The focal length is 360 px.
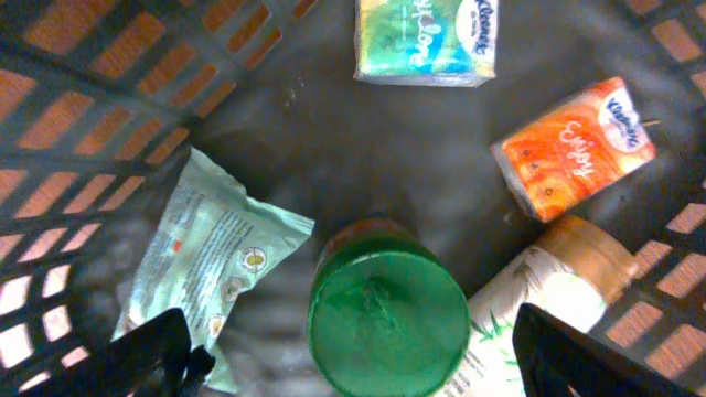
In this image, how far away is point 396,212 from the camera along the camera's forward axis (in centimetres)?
22.2

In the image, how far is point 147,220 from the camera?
21.4 cm

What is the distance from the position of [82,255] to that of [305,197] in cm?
13.2

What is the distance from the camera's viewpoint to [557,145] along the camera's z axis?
0.195 metres

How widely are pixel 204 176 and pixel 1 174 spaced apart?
8.7 cm

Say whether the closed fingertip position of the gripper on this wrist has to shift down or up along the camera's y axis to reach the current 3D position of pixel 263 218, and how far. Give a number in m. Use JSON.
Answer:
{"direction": "up", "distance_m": 0.023}

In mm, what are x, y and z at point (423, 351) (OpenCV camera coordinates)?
(27, 60, 142)

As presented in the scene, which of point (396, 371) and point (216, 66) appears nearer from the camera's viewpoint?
point (396, 371)

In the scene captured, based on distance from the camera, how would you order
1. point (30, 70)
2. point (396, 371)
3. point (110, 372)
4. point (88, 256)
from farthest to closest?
point (88, 256) > point (396, 371) > point (30, 70) > point (110, 372)

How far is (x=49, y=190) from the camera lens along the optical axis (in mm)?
143

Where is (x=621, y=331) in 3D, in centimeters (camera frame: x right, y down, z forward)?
(14.2, 7.0, 18.8)

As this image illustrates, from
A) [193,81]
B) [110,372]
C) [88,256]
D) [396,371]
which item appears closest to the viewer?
[110,372]

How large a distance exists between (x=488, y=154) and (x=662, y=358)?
0.432ft

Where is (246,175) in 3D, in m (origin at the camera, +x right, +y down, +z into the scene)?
(-0.065, -0.014, 0.216)

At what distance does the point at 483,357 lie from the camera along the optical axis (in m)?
0.189

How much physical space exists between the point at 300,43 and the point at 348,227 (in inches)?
4.30

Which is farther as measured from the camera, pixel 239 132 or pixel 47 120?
pixel 239 132

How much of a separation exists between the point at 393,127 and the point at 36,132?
0.163m

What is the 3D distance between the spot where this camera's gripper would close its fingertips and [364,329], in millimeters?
51

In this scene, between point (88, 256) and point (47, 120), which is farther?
point (88, 256)

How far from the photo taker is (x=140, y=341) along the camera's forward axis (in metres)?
0.074

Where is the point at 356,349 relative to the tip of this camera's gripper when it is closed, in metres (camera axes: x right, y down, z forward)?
(0.002, 0.026, 0.047)

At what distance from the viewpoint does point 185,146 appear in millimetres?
205

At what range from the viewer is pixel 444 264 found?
228mm

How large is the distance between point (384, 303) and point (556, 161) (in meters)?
0.129

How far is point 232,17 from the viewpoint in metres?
0.149

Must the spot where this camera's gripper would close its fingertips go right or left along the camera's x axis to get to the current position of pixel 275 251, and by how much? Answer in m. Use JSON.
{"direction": "left", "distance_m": 0.040}
